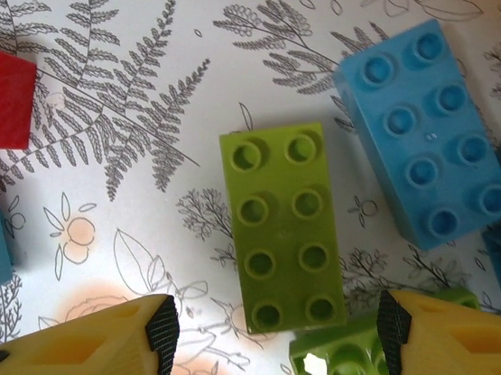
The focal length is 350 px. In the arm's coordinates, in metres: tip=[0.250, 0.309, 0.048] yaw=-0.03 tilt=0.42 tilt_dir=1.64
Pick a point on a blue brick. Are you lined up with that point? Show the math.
Blue brick: at (402, 88)
Going straight down, the gripper lands at: (279, 291)
Offset right in the image ≈ 0.037 m
Offset up in the image ≈ 0.060 m
Image right, in the arm's axes = (cos(yaw), sin(yaw)) = (cos(-0.03), sin(-0.03)) = (1.000, -0.030)
Image up, in the arm's axes = (-sin(yaw), cos(yaw)) = (0.030, 1.000)
Move = offset right · image right + offset up · image up = 0.037 · (1.000, -0.030) + 0.060 · (0.030, 1.000) = (0.039, 0.059) m
Goal = tip + move = (0.250, 0.309) + (0.039, 0.059) = (0.289, 0.368) m
Distance to move = √(0.039² + 0.059²) = 0.071 m
Lined up (within 0.02 m)? 0.071 ≥ 0.02, so no
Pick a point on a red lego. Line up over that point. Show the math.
Red lego: at (9, 76)
Going straight down, the gripper lands at: (279, 291)
Offset right in the image ≈ -0.088 m
Offset up in the image ≈ 0.069 m
Image right, in the arm's axes = (cos(yaw), sin(yaw)) = (cos(-0.03), sin(-0.03)) = (1.000, -0.030)
Image up, in the arm's axes = (-sin(yaw), cos(yaw)) = (0.030, 1.000)
Move = offset right · image right + offset up · image up = -0.088 · (1.000, -0.030) + 0.069 · (0.030, 1.000) = (-0.086, 0.072) m
Goal = tip + move = (0.250, 0.309) + (-0.086, 0.072) = (0.164, 0.381) m
Distance to move = √((-0.086)² + 0.072²) = 0.112 m
Lined up before the move (within 0.02 m)? 0.112 ≥ 0.02, so no
